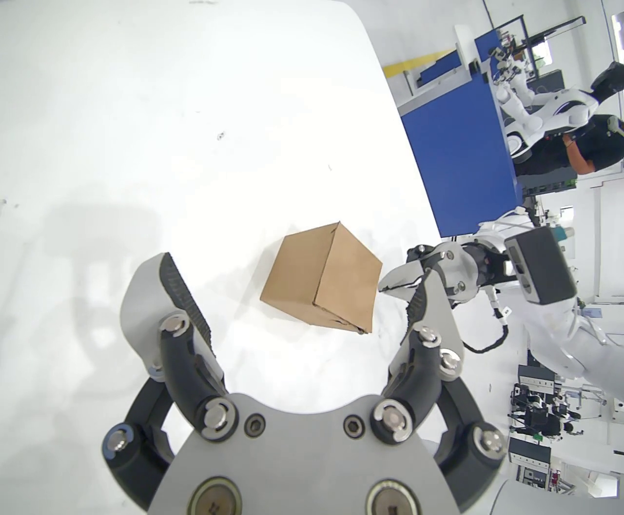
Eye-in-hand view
can see the carton: YES
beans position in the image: beans not visible
